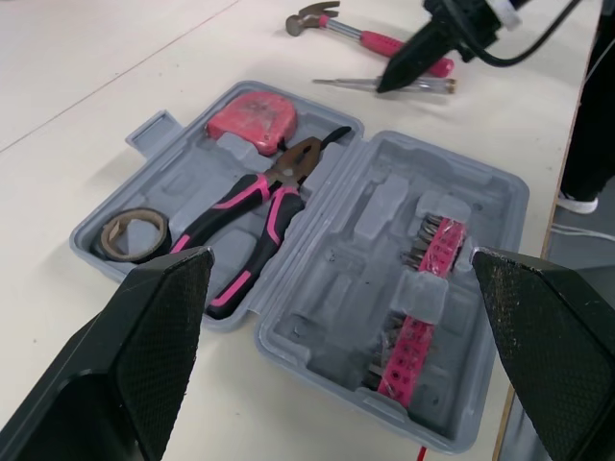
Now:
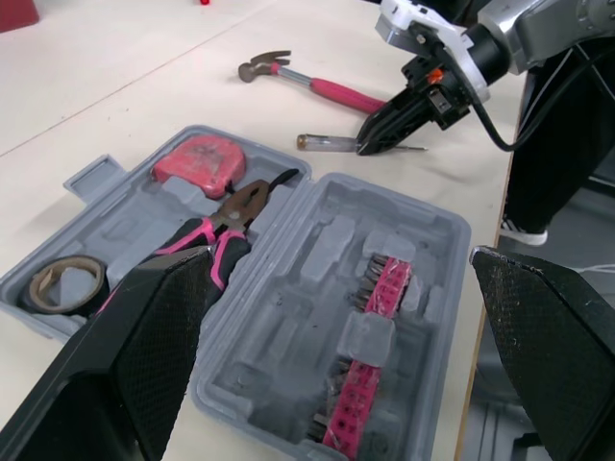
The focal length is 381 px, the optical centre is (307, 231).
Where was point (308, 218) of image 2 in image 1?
[362, 176]
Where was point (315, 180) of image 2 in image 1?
[368, 138]
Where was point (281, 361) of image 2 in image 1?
[335, 314]
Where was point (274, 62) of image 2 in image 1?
[322, 14]
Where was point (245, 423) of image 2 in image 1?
[305, 369]
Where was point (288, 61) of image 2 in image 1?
[337, 13]
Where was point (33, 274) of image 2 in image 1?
[103, 224]
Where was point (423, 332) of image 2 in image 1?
[476, 293]
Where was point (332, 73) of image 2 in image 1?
[382, 25]
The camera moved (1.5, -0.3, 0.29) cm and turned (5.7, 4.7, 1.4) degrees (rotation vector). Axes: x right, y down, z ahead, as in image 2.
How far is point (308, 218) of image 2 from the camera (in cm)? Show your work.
Same point in image 1: (362, 176)
Lens distortion: small
Without the rotation = (362, 176) rotated by (-5.7, -4.7, -1.4) degrees = (329, 214)
Parallax in x = 329 - 308 = 21 px
Pixels from centre = 329 - 307 = 22 px
Depth = (focal length * move right - pixels from centre * move ahead) / parallax = (381 * 1.5 - 22 * 0.29) / 21 = (571.5 - 6.38) / 21 = 565.12 / 21 = 26.9 cm
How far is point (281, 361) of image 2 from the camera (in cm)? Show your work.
Same point in image 1: (335, 314)
Lens distortion: small
Without the rotation = (335, 314) rotated by (-5.7, -4.7, -1.4) degrees = (307, 354)
Parallax in x = 307 - 281 = 26 px
Pixels from centre = 307 - 307 = 0 px
Depth = (focal length * move right - pixels from centre * move ahead) / parallax = (381 * 1.5 - 0 * 0.29) / 26 = (571.5 - 0) / 26 = 571.5 / 26 = 22.0 cm
